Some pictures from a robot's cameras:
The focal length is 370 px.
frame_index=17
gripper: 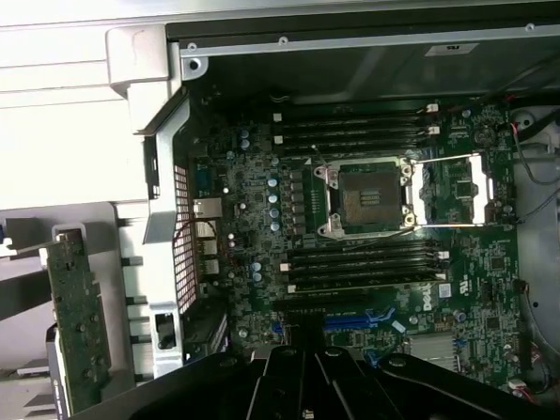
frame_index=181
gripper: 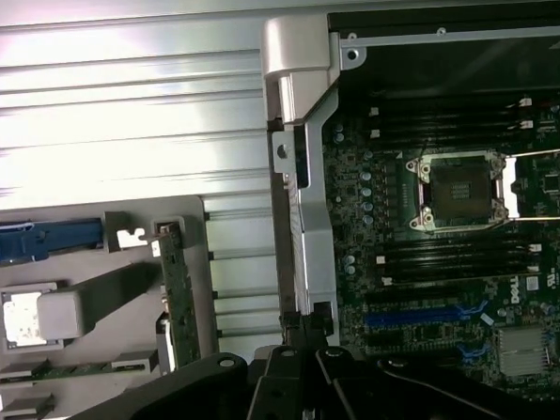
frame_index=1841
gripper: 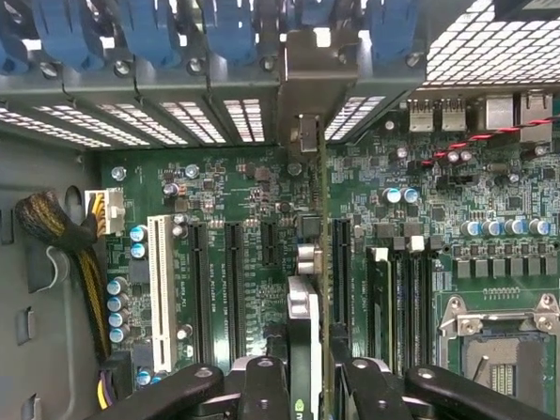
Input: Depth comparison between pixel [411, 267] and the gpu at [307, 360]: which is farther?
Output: pixel [411, 267]
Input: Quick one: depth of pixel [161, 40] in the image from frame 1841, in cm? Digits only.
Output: 9.3
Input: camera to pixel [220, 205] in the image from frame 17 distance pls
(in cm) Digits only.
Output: 32.3
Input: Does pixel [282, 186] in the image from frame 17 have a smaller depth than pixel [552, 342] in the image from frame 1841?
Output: no
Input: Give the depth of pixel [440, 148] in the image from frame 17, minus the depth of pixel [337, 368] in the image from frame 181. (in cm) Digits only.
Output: 25.3
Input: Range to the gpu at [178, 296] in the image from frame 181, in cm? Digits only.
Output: 31.1
